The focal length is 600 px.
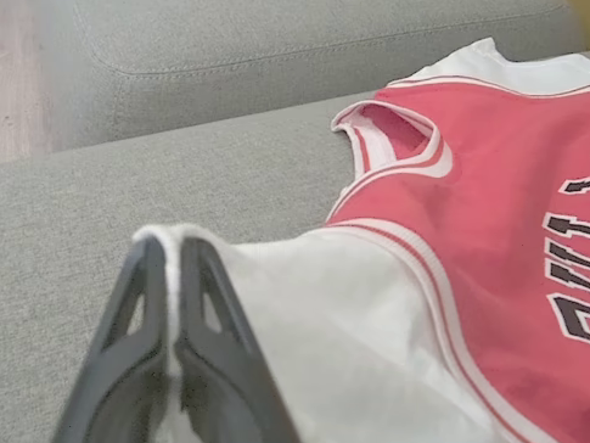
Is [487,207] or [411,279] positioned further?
[487,207]

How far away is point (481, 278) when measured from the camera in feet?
0.736

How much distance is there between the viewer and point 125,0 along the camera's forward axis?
624 millimetres

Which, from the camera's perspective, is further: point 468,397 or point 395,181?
point 395,181

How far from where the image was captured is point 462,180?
0.270 metres

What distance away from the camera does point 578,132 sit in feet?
1.102

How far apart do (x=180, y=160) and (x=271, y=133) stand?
0.199 ft

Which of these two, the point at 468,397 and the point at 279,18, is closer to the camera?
the point at 468,397

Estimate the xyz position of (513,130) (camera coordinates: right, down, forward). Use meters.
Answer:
(0.108, -0.046, 0.326)

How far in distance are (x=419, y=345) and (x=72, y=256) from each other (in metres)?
0.169

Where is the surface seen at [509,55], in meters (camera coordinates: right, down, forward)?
(0.221, -0.176, 0.675)

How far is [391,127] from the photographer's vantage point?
13.80 inches

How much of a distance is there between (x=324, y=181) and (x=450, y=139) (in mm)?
66

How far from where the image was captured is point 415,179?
248 mm

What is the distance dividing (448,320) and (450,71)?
12.14 inches

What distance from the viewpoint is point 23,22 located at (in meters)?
1.508

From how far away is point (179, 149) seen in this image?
1.160 feet
